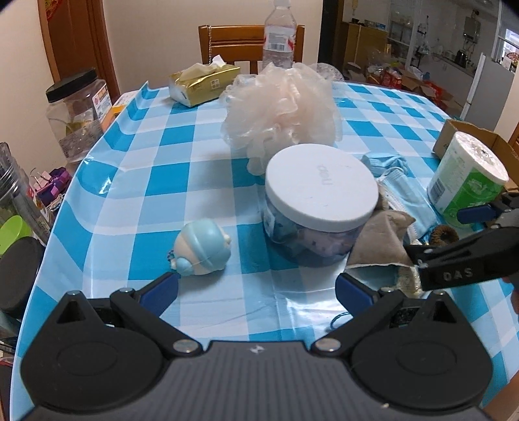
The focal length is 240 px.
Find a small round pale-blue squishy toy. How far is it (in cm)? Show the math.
Location: (203, 254)
Opposite edges: (171, 248), (230, 245)
Span in pixels = sqrt((230 - 171)^2 + (248 - 245)^2) = 59 px
True span: about 4.8 cm
Depth = focal length * true span / span in pixels = 240 * 4.8 / 59 = 19.5 cm
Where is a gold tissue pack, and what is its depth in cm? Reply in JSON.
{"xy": [206, 83], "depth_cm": 41.2}
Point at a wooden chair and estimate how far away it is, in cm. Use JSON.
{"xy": [234, 42], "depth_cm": 70.5}
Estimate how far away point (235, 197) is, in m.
0.27
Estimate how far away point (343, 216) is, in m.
0.17
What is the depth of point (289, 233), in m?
0.20
